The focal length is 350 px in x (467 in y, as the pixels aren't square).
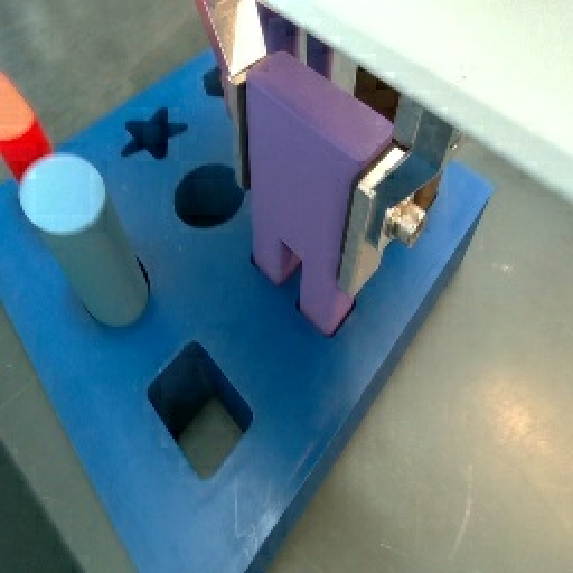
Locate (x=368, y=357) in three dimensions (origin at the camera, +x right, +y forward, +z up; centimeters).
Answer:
(4.1, 16.1, -2.3)

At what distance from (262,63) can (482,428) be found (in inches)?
7.18

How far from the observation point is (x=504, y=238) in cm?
25.7

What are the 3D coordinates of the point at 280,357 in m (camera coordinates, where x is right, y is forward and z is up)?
(0.001, 0.162, -0.024)

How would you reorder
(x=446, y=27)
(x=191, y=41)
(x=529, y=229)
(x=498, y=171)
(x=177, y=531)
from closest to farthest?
(x=446, y=27) → (x=177, y=531) → (x=529, y=229) → (x=498, y=171) → (x=191, y=41)

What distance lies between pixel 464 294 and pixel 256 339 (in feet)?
0.502

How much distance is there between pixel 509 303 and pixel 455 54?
20.7 centimetres

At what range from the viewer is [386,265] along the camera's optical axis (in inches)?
7.23

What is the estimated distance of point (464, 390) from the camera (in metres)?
0.205

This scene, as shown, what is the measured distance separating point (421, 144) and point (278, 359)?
0.093 metres

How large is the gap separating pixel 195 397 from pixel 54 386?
0.068m

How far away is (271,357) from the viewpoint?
0.162 meters

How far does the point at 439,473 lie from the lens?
18.4 cm

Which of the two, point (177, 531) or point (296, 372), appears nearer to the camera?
point (177, 531)

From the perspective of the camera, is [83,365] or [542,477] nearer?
[83,365]

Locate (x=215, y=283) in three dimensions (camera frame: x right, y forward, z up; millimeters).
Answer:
(-33, 182, 2)

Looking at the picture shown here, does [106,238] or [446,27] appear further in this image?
[106,238]

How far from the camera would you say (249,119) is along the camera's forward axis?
0.461 ft

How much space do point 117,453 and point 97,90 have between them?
0.249 metres

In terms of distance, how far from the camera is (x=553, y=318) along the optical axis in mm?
225

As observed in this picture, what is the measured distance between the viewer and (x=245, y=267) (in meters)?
0.186

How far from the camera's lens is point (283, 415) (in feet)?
0.492

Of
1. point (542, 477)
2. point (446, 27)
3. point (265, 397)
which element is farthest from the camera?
point (542, 477)
